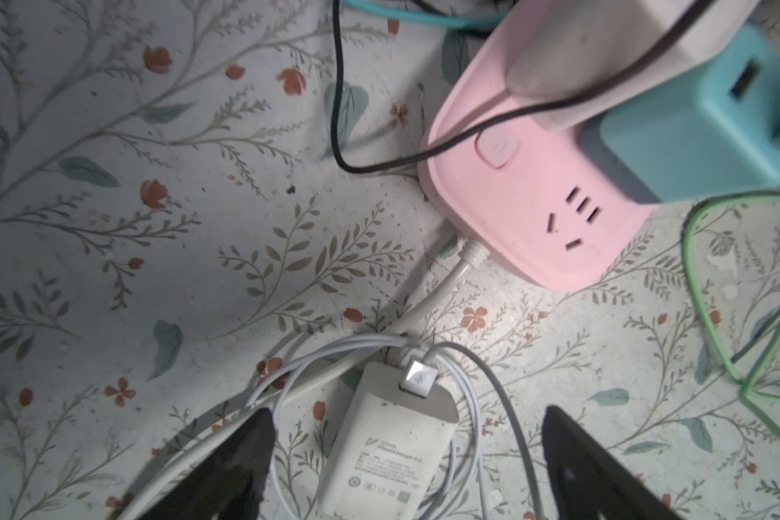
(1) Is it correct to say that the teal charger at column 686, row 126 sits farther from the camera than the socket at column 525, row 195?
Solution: no
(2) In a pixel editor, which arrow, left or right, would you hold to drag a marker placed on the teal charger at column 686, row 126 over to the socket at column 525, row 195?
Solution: left
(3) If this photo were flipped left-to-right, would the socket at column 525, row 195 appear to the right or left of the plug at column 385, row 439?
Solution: left
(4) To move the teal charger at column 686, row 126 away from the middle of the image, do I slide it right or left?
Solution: right
